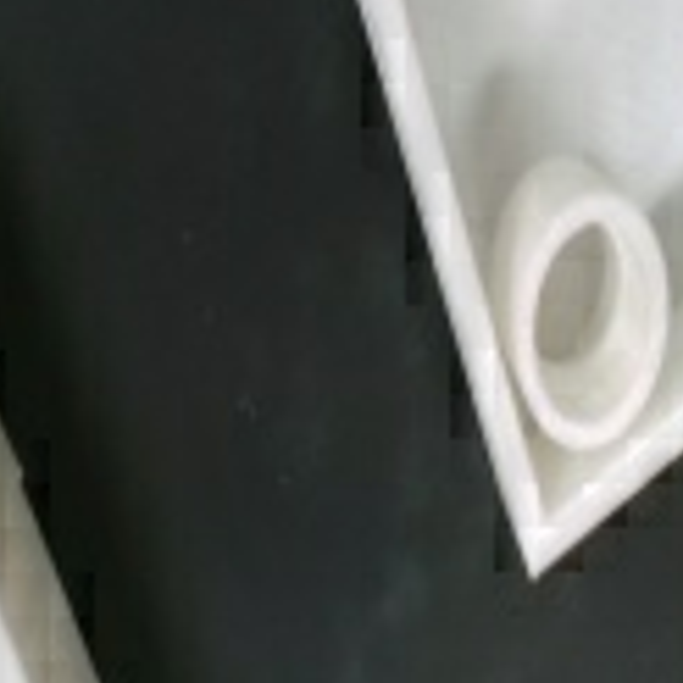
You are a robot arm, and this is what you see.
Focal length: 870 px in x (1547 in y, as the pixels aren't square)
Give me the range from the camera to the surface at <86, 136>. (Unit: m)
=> 0.201 meters
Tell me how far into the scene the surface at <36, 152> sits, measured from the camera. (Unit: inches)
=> 7.9 inches
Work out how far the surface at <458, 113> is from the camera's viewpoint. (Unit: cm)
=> 20.6 centimeters
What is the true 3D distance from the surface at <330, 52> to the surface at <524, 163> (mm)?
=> 48 millimeters
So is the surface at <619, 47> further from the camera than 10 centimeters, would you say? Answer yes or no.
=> yes
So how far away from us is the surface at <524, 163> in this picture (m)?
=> 0.209 meters
